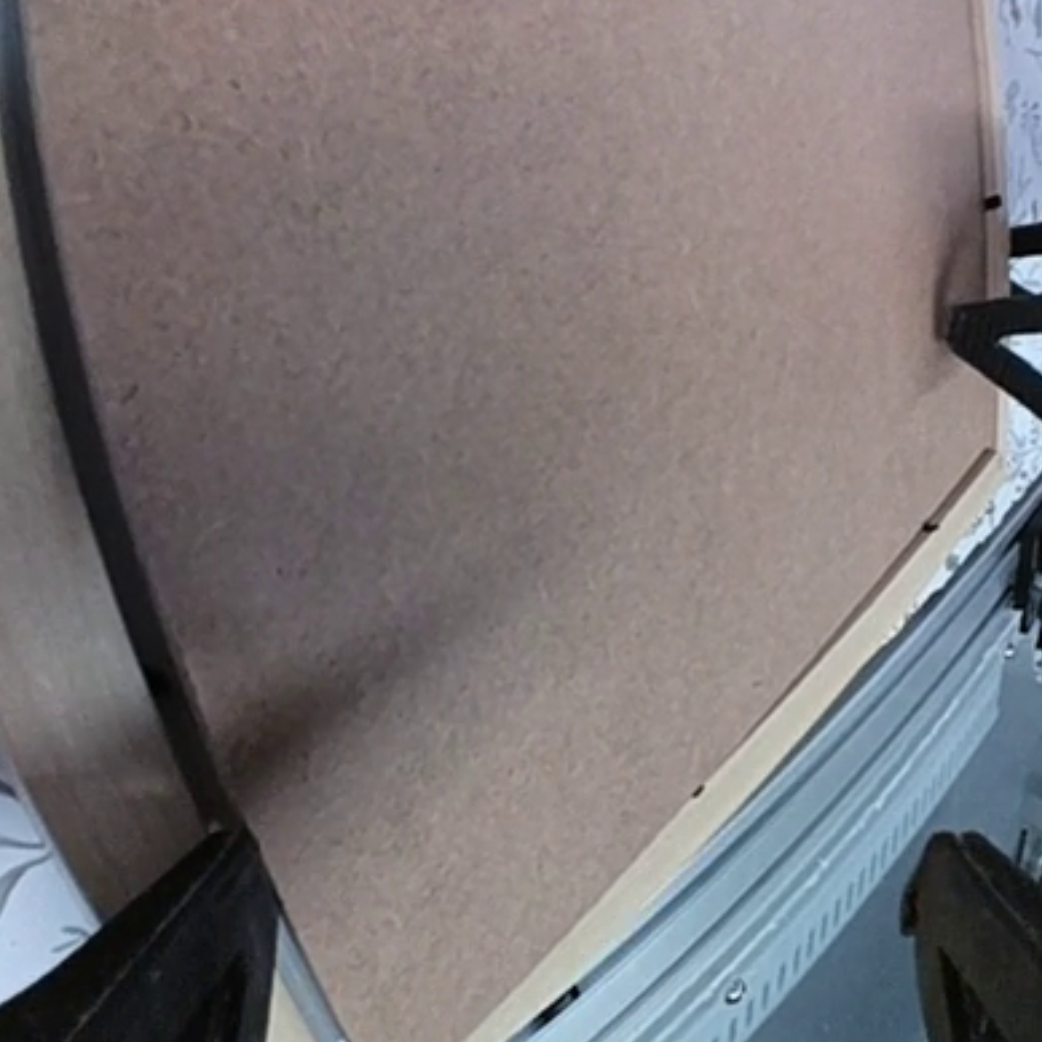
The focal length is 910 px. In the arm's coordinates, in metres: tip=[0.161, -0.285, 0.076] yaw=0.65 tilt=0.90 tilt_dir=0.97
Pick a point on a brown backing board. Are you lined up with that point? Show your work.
Brown backing board: pixel (515, 159)
Spot straight below the gripper: (355, 751)
Gap right in the image ≈ 0.037 m
Gap up in the image ≈ 0.083 m
Image right, in the arm's axes = (cos(yaw), sin(yaw)) = (cos(0.65), sin(0.65)) = (0.796, 0.605)
Image up, in the arm's axes = (-sin(yaw), cos(yaw)) = (-0.605, 0.796)
Move = gap right * image right + gap up * image up = 0.037 * (0.796, 0.605) + 0.083 * (-0.605, 0.796) = (-0.021, 0.088) m
Goal = tip + move = (0.161, -0.285) + (-0.021, 0.088) = (0.140, -0.197) m
Length of the move = sqrt((-0.021)^2 + 0.088^2) = 0.090 m
Lined up (within 0.02 m)? 0.090 >= 0.02, so no
